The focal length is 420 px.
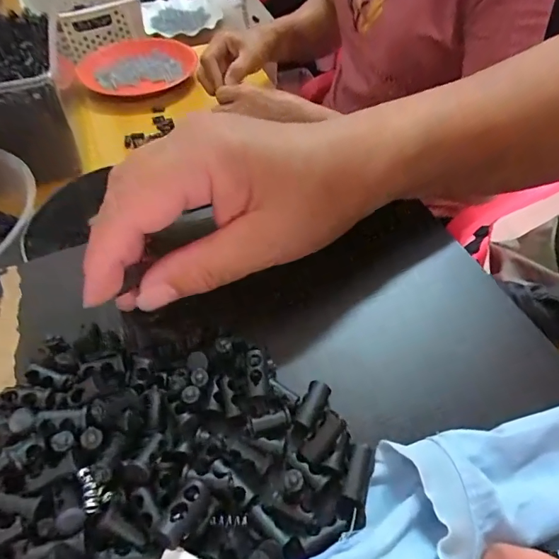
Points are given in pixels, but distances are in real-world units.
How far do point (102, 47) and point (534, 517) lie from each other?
3.023ft

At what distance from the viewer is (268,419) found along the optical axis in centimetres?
15.2

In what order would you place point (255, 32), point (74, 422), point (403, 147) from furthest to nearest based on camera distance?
point (255, 32) > point (403, 147) > point (74, 422)

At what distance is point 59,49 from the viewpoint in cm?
75.1

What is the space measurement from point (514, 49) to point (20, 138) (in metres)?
0.54

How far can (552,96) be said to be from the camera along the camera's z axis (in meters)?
0.22

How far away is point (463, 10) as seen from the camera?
1.338 feet

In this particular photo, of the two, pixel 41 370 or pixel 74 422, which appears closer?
pixel 74 422

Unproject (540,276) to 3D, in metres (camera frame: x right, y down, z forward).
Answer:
(0.467, -0.006, 0.744)

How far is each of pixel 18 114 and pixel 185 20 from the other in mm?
644

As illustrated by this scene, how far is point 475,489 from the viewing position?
5.16 inches

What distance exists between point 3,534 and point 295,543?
8.7 cm

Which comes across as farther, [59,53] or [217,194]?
[59,53]

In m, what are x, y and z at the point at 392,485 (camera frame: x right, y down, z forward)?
(0.038, 0.070, 0.142)

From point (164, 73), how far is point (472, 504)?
2.581 ft

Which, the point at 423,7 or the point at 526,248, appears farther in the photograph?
the point at 526,248

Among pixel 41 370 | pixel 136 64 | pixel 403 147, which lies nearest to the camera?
pixel 41 370

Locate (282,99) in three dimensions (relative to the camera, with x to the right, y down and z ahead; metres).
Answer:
(0.004, -0.233, 0.537)

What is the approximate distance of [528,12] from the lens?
0.37 metres

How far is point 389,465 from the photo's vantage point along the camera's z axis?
0.478 ft

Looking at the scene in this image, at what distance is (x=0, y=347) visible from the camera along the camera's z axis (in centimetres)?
18.0

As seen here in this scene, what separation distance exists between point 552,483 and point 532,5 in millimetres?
403

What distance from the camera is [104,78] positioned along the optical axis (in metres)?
0.71
